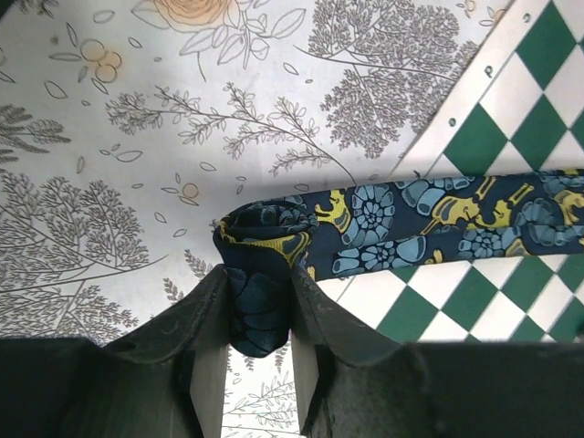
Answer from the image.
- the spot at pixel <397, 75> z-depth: 8 inches
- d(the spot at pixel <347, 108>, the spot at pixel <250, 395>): 7 inches
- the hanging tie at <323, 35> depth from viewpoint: No hanging tie in view
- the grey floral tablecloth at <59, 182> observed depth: 6 inches
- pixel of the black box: Not visible
